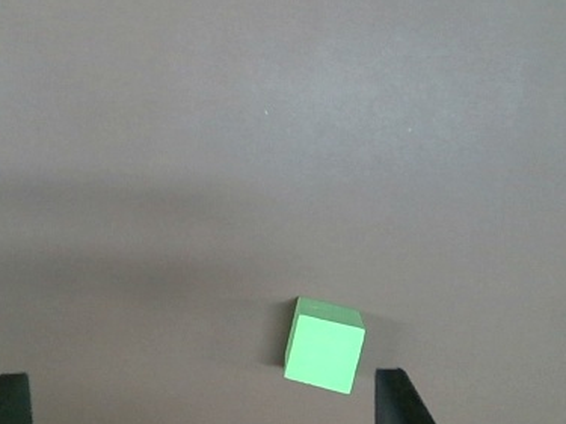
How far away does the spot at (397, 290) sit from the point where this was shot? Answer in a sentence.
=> The camera is separated from the spot at (397, 290) by 58.0 cm.
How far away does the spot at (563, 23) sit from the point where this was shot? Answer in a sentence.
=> The camera is separated from the spot at (563, 23) by 55.2 cm.
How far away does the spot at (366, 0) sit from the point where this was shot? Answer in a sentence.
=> The camera is separated from the spot at (366, 0) by 54.3 cm.
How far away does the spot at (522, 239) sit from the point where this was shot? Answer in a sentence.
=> The camera is separated from the spot at (522, 239) by 57.8 cm.
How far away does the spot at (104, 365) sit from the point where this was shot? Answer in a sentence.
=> The camera is separated from the spot at (104, 365) by 58.0 cm.
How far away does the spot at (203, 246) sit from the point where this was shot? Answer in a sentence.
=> The camera is separated from the spot at (203, 246) by 56.8 cm.
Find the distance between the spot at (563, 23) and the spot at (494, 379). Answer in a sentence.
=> The vector from the spot at (563, 23) to the spot at (494, 379) has a length of 34.8 cm.
